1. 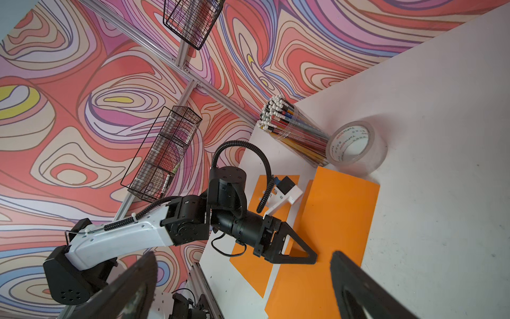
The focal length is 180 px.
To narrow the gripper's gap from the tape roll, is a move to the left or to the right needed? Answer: Right
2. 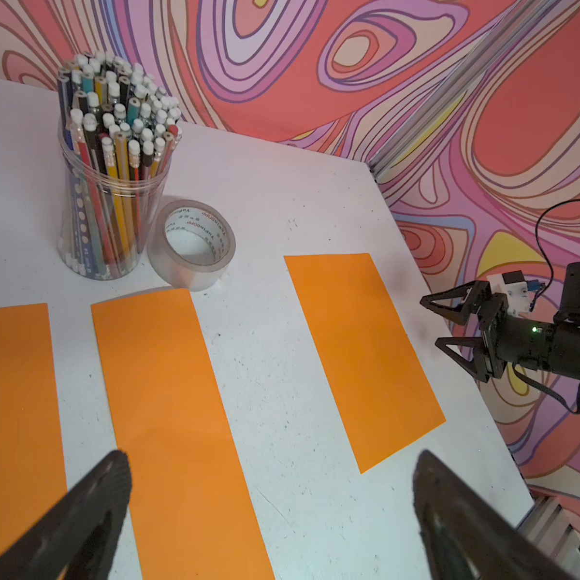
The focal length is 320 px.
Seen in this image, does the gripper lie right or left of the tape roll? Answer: Right
